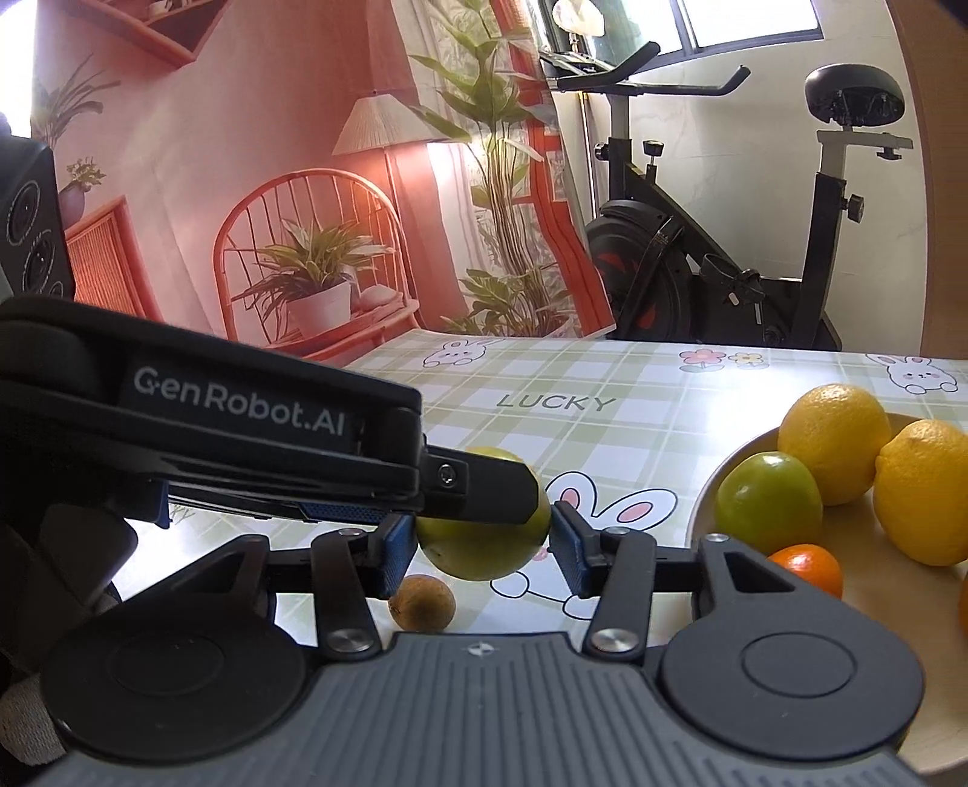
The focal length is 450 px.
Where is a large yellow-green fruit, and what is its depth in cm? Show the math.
Position in the image: (465, 550)
Opposite edges: (427, 558), (550, 515)
Apparent size = sqrt((550 - 427)^2 + (558 - 515)^2) = 130 px
True size: about 3.8 cm
Depth = focal length * true size / apparent size = 450 * 3.8 / 130 = 13.2 cm
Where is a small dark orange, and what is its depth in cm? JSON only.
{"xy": [808, 561], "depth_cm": 11.2}
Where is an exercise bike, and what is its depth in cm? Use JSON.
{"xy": [673, 285], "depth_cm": 103.0}
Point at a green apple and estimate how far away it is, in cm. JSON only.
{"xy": [768, 503], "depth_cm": 14.1}
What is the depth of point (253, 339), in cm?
79.2
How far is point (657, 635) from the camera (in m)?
0.138
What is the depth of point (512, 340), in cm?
50.2
